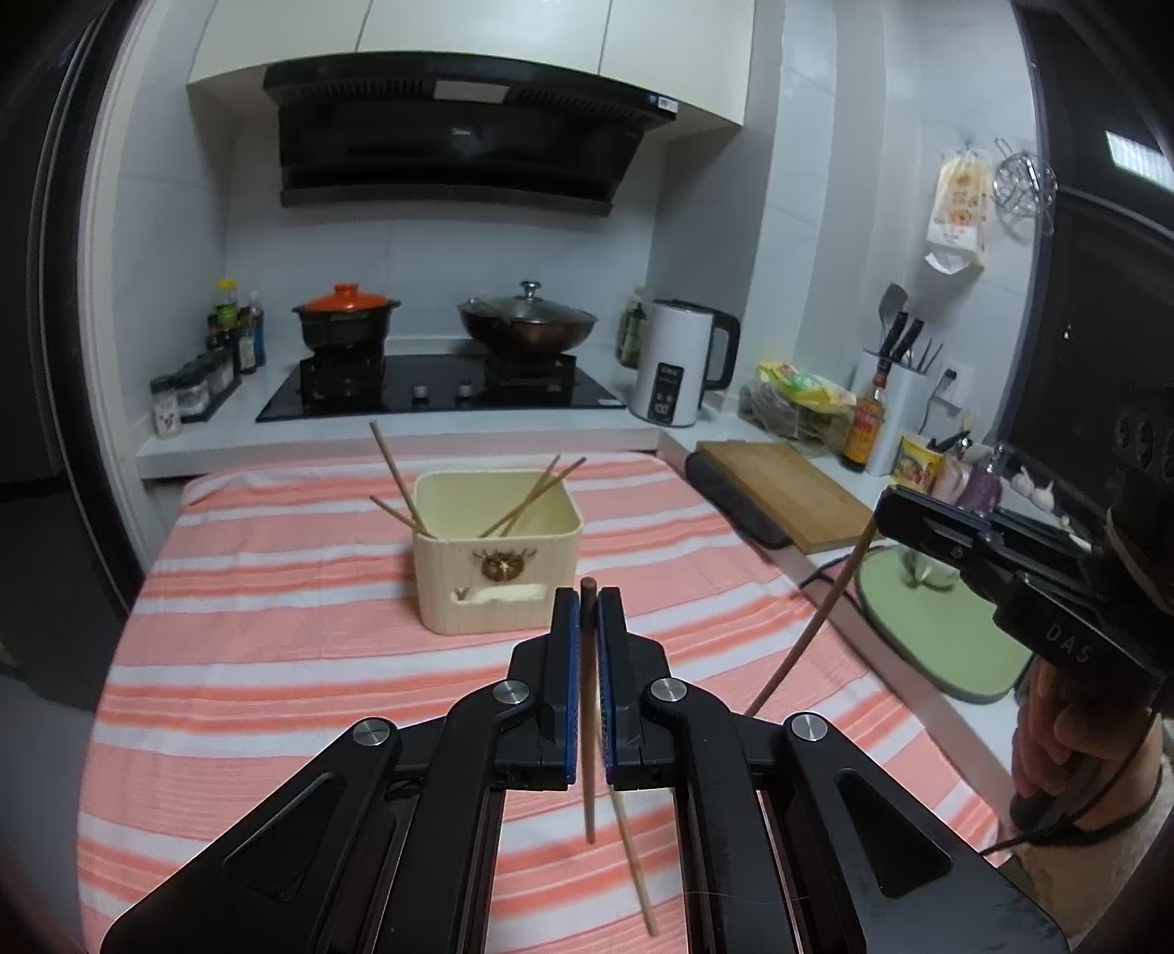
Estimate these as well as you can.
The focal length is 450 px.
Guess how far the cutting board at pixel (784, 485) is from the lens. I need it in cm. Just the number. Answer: 68.6
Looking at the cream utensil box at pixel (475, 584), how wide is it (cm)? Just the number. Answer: 15.3
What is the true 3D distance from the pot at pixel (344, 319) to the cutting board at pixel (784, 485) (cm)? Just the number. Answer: 88.1
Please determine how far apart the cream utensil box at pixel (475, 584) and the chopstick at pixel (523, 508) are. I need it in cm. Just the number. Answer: 11.6
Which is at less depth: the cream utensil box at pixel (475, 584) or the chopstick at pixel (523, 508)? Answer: cream utensil box
